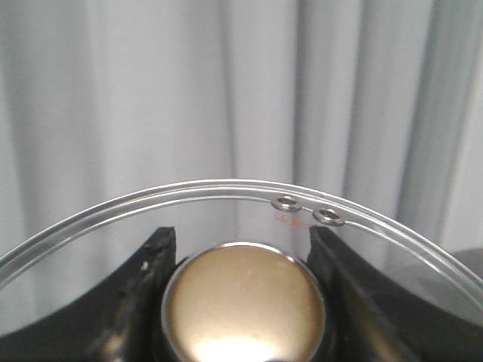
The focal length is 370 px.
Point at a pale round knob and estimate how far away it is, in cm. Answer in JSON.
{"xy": [244, 302], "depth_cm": 9.1}
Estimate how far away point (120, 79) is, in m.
0.48
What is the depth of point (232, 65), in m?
0.51
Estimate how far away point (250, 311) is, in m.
0.09
